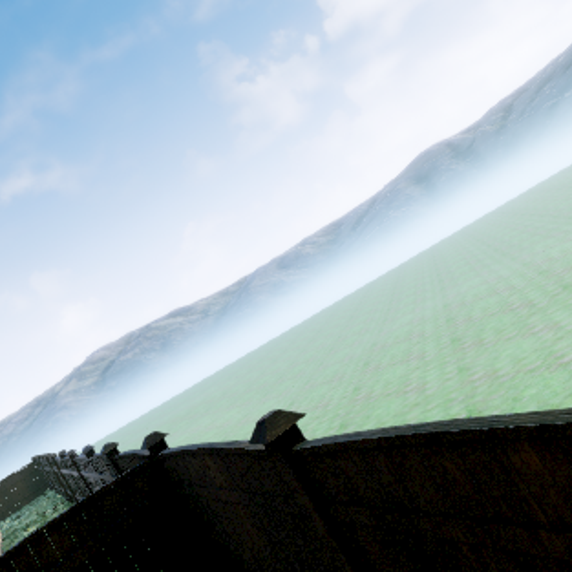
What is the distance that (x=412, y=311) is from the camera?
71.9 ft

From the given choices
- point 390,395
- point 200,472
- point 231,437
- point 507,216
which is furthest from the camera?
point 507,216

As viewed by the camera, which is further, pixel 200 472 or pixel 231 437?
pixel 231 437

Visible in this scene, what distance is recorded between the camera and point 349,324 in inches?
1167

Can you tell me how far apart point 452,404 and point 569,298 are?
4.23m

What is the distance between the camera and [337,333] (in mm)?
29009

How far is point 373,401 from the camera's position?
1230 cm

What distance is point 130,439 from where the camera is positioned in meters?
38.0

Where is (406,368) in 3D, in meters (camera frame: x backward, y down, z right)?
(-13.53, 1.88, 2.67)

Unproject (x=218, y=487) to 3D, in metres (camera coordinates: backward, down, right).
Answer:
(-5.54, 1.92, -0.66)

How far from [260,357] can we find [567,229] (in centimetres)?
2504

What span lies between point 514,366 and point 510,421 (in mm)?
8027

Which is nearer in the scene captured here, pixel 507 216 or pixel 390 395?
pixel 390 395

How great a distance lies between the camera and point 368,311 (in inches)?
1198

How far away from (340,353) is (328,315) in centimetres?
2050

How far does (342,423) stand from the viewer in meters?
12.0

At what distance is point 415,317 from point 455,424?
17821 mm

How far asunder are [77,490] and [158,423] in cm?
1930

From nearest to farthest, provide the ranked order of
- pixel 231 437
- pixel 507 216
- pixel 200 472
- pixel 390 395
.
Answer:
pixel 200 472, pixel 390 395, pixel 231 437, pixel 507 216

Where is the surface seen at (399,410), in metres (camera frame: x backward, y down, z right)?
(-10.77, 2.25, 1.99)

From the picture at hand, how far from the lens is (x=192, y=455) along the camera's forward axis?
5.73 metres

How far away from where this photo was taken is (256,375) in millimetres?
31366
